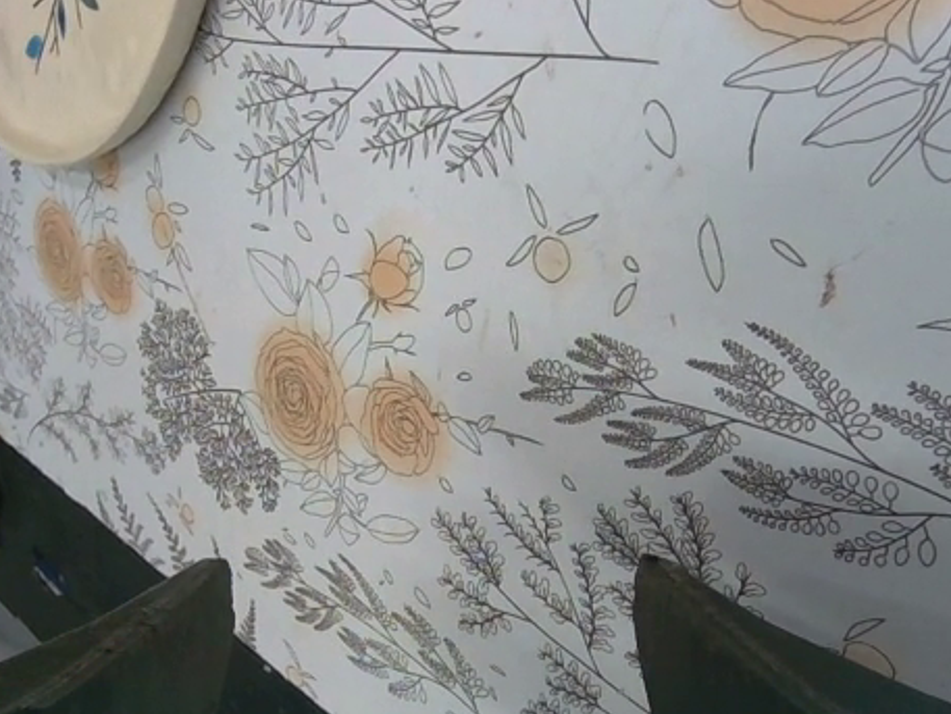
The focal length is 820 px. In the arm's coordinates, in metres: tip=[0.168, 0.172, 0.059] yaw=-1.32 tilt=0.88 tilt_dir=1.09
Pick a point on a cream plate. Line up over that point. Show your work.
Cream plate: pixel (61, 55)
Where the gripper would land: (578, 505)
Offset right in the picture ≈ -0.193 m
Offset up in the picture ≈ 0.109 m
Picture right, in the arm's axes = (cos(yaw), sin(yaw)) = (cos(-1.32), sin(-1.32)) = (0.248, -0.969)
Picture up, in the arm's axes = (-sin(yaw), cos(yaw)) = (0.969, 0.248)
Move = offset right × picture right + offset up × picture up = -0.193 × (0.248, -0.969) + 0.109 × (0.969, 0.248) = (0.058, 0.214) m
Target = tip + move = (0.168, 0.172) + (0.058, 0.214) = (0.226, 0.386) m
Distance to move = √(0.058² + 0.214²) = 0.222 m
Lined up before the move (within 0.02 m)? 0.222 ≥ 0.02, so no
